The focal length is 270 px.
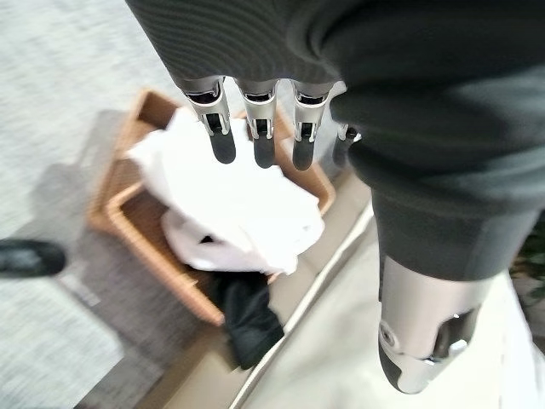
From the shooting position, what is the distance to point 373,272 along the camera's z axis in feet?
1.723

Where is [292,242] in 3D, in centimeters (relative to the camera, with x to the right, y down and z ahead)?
(2.5, 4.2, 49.3)

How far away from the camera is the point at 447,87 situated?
0.044m

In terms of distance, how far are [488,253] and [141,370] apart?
2.198 feet

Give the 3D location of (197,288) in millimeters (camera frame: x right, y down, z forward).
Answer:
(-151, 126, 487)

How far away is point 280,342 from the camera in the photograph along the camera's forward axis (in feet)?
1.560

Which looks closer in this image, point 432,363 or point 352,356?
point 432,363

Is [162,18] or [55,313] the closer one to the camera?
[162,18]

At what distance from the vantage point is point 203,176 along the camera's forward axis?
38.7cm

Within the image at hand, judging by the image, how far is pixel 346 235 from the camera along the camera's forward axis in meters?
0.618

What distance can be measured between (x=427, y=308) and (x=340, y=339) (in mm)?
426

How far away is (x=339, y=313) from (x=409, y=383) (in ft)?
1.407

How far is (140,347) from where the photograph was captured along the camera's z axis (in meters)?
0.556

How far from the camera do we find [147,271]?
57.8 centimetres

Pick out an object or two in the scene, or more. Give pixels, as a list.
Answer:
- white clothes [248, 204]

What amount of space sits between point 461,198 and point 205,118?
126mm

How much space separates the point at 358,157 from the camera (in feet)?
0.204
